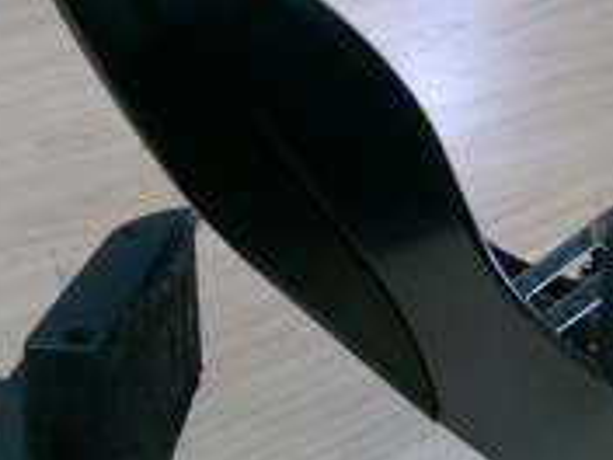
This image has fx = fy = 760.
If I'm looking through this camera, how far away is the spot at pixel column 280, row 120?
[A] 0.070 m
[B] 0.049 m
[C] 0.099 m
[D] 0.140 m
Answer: A
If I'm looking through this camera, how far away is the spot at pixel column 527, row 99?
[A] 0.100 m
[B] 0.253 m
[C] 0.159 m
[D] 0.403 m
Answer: D
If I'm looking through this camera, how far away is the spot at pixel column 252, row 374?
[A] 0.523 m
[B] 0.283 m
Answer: B
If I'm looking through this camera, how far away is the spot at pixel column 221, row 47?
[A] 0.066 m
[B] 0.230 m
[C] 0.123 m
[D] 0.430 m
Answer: A
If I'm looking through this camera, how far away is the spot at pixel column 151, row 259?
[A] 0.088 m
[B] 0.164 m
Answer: A
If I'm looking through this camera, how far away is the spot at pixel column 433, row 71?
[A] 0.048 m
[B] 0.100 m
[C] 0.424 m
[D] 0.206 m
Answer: C
